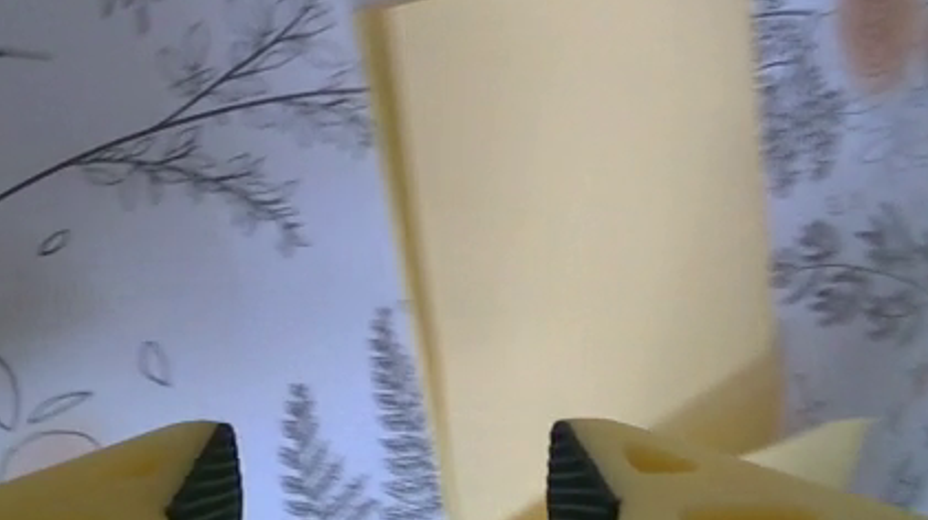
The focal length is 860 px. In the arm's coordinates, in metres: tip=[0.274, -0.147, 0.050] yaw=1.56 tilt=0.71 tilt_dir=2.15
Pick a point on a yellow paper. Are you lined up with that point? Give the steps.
Yellow paper: at (569, 109)
Going straight down, the gripper lands at: (244, 366)
Gap right in the image: about 0.065 m
Gap up in the image: about 0.035 m
Image right, in the arm's axes = (cos(yaw), sin(yaw)) = (cos(1.56), sin(1.56)) = (0.011, 1.000)
Image up, in the arm's axes = (-sin(yaw), cos(yaw)) = (-1.000, 0.011)
Move = gap right * image right + gap up * image up = 0.065 * (0.011, 1.000) + 0.035 * (-1.000, 0.011) = (-0.034, 0.065) m
Goal = tip + move = (0.274, -0.147) + (-0.034, 0.065) = (0.240, -0.082) m
Length of the move = sqrt((-0.034)^2 + 0.065^2) = 0.073 m
Lined up (within 0.02 m)? 0.073 >= 0.02, so no
